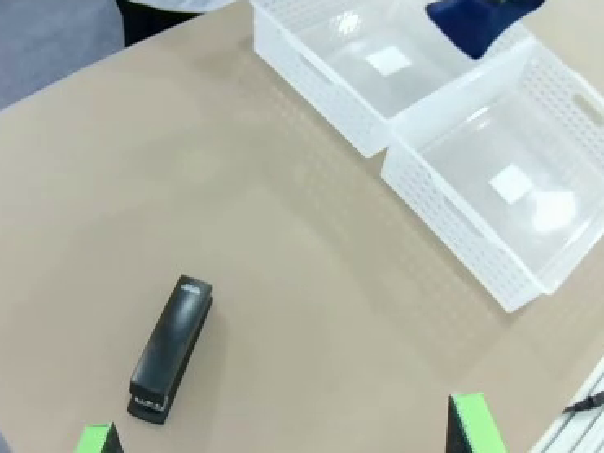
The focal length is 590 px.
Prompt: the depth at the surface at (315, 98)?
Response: 628 millimetres

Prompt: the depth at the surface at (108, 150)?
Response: 567 millimetres

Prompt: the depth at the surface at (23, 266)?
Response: 488 millimetres

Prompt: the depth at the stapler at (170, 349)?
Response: 430 millimetres

